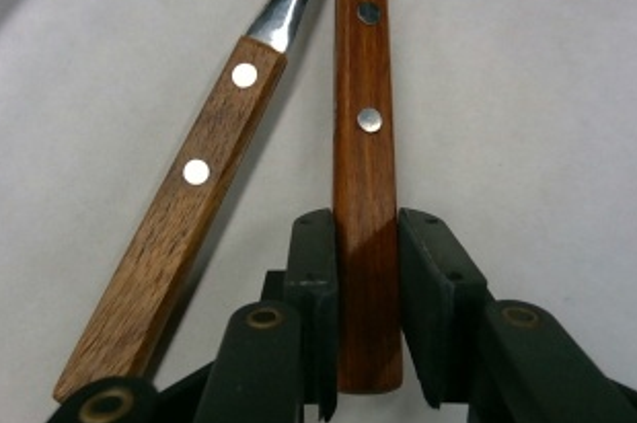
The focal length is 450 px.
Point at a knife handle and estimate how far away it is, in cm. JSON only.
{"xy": [116, 345], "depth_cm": 10.1}
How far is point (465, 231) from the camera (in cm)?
11.7
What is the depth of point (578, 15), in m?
0.129
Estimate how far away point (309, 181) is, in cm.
11.9
